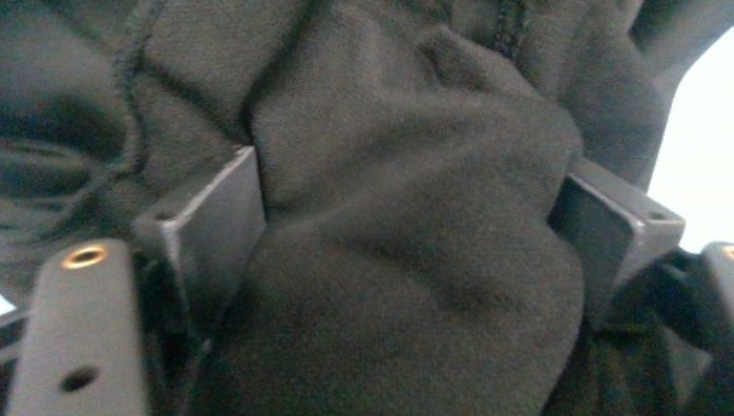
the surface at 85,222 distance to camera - 9.6 cm
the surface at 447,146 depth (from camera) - 8.5 cm
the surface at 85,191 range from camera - 9.5 cm
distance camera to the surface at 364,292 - 8.5 cm
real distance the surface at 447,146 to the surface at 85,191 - 9.1 cm
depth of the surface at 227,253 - 8.5 cm
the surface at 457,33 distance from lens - 8.9 cm
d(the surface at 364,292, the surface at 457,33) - 6.5 cm
